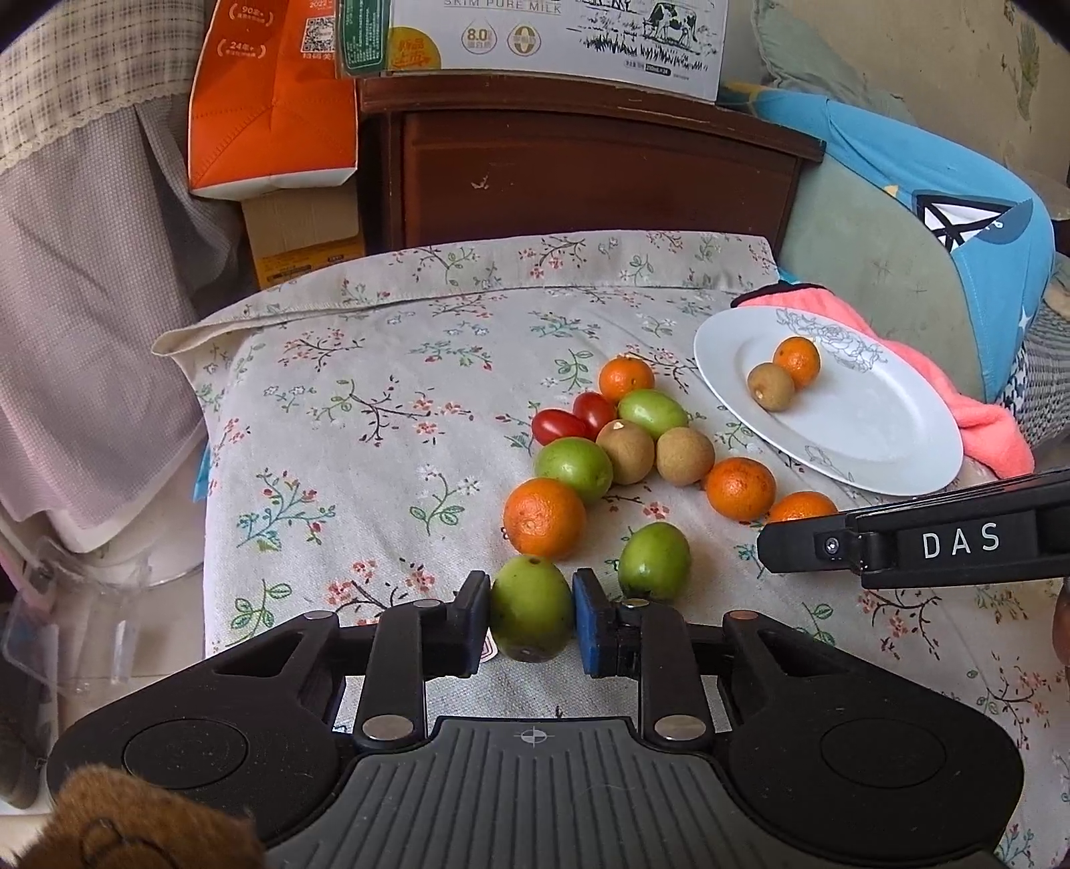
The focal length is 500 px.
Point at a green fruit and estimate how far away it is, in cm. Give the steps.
Pixel: (533, 617)
Opposite edges: (531, 556), (531, 662)
Span in the image = 662 - 556 = 106 px
Physical span: about 3.1 cm
Distance = focal length * physical span / span in the image = 500 * 3.1 / 106 = 14.6 cm
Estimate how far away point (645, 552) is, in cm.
17.2
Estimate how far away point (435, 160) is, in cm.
34.6
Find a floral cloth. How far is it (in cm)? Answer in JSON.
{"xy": [369, 396], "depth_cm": 26.5}
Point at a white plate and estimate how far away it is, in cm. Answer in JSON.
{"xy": [871, 424], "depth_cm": 27.4}
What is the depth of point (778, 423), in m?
0.26
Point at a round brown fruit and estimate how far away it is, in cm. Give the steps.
Pixel: (685, 450)
Opposite edges: (685, 427), (685, 485)
Span in the image = 485 - 427 = 58 px
Physical span: about 2.6 cm
Distance = focal length * physical span / span in the image = 500 * 2.6 / 58 = 22.4 cm
